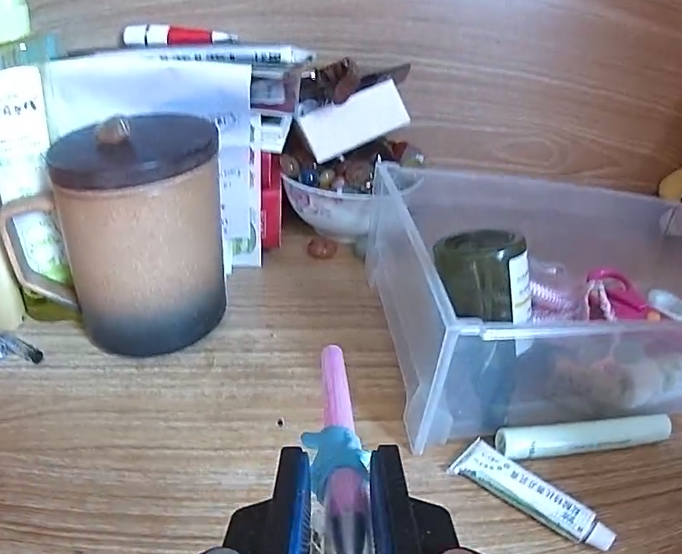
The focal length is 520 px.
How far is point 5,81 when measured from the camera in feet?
0.680

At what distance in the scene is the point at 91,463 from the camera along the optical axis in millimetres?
208

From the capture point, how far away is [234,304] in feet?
1.036

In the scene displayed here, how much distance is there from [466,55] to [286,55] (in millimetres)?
175

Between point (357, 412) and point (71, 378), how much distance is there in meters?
0.156

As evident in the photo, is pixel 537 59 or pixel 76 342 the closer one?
pixel 76 342

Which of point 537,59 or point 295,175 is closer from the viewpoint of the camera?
point 295,175

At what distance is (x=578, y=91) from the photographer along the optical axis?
412 millimetres

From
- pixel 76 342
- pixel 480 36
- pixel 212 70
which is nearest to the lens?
pixel 212 70

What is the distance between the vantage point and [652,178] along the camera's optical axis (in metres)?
0.462

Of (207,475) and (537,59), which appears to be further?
(537,59)

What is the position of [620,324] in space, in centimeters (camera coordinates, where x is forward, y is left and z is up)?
(20.1, -12.1, -1.8)

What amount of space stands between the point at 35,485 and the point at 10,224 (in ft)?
0.442

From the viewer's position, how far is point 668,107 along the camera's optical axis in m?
0.420

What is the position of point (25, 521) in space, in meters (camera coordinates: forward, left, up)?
(0.176, 0.139, -0.103)

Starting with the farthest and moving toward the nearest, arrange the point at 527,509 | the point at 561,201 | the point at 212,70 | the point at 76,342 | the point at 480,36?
the point at 480,36 > the point at 561,201 > the point at 76,342 > the point at 212,70 > the point at 527,509

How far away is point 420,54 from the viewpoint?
38.8cm

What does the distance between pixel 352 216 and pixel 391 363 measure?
0.112m

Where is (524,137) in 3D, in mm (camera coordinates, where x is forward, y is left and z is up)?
(433, -163, 128)

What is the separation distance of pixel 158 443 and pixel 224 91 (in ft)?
0.598

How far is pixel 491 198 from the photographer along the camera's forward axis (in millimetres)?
333

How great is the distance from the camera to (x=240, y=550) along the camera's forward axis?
77 millimetres

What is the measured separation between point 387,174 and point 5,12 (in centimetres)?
23.4
